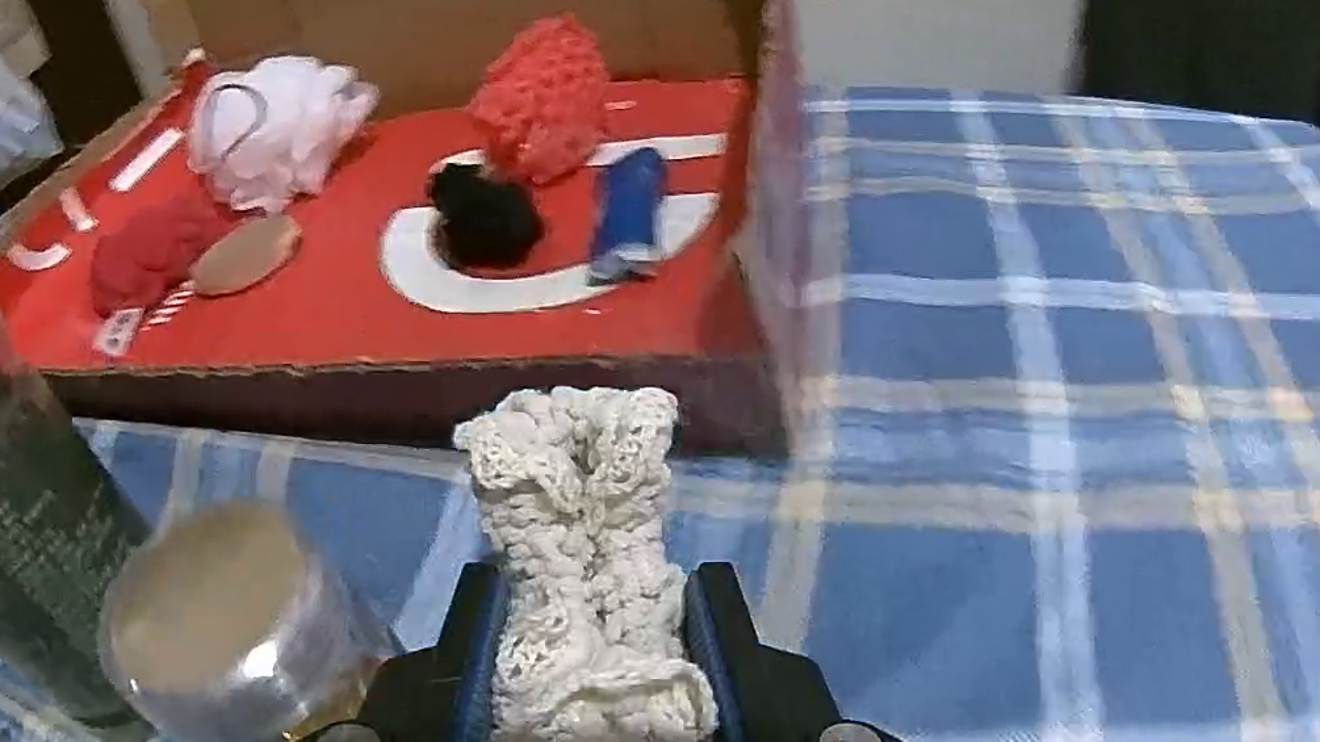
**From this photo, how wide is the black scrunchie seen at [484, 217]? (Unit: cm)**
3.7cm

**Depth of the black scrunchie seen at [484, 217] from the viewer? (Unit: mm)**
284mm

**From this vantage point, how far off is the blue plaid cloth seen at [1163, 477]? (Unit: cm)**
16.8cm

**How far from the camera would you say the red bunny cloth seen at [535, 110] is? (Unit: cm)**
32.3cm

